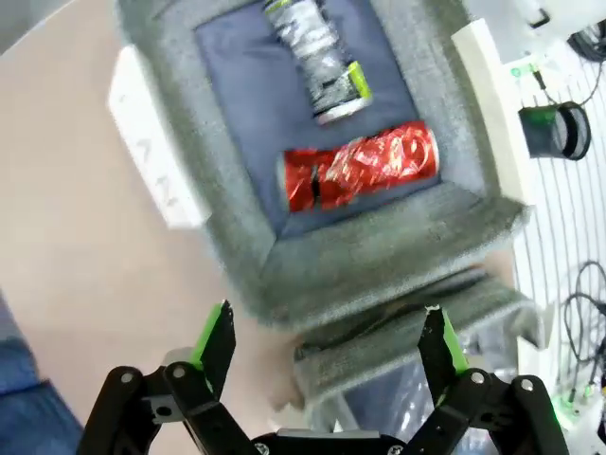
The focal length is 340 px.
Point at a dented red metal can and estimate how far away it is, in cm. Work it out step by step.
Pixel: (360, 166)
Endpoints: (353, 141), (366, 193)
Size in the image = sqrt((366 - 353)^2 + (193 - 141)^2) = 54 px
Actual size: about 4.2 cm
Depth = focal length * actual size / size in the image = 340 * 4.2 / 54 = 26.4 cm
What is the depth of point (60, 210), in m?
0.302
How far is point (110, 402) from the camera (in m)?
0.080
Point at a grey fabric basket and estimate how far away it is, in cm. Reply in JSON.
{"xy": [398, 248], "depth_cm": 27.7}
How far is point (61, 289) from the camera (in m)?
0.321
